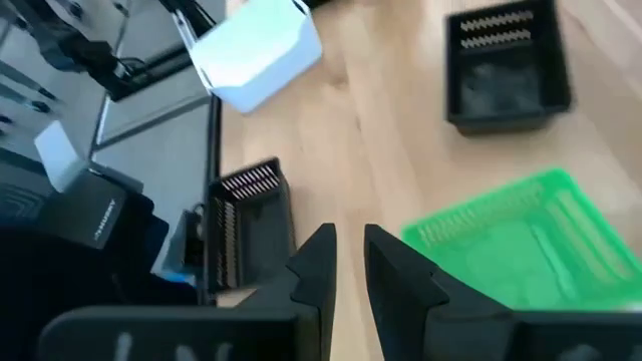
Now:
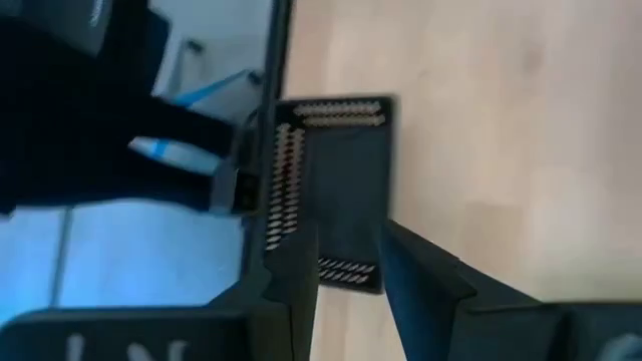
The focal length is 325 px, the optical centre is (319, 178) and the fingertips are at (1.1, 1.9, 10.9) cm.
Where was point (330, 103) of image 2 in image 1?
[244, 174]
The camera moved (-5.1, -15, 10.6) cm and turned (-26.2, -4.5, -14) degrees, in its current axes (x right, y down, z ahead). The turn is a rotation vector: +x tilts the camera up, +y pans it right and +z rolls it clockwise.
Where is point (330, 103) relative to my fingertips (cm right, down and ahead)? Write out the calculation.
In image 1: (244, 174)
Lens distortion: small
Without the rotation = (244, 174) rotated by (26.2, 4.5, 14) degrees = (286, -2)
Disparity in y = -2 - 103 = -105 px
Pixels from centre = -2 - 178 = -180 px
Depth = (focal length * move down - pixels from centre * move ahead) / disparity = (325 * (-15) - (-180) * 10.6) / (-105) = (-4875 - (-1908)) / (-105) = -2967 / (-105) = 28.3 cm
Right of the camera = (x - centre x) * depth / focal length = (330 - 319) * 28.3 / 325 = 1.0 cm
Down from the camera = (y - centre y) * depth / focal length = (103 - 178) * 28.3 / 325 = -6.5 cm
From the fingertips = (right, down, depth) - fingertips = (1.0, -6.5, 28.3) - (1.1, 1.9, 10.9) = (-0.1, -8.4, 17.4) cm
Between the fingers? no
